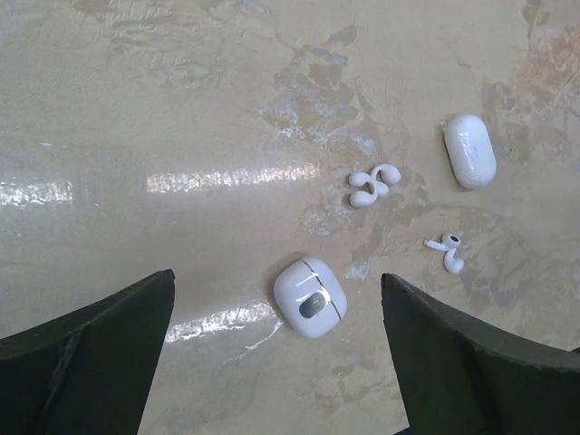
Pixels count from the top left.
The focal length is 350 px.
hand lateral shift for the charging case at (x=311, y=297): Right: 19 mm.
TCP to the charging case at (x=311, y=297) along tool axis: 39 mm.
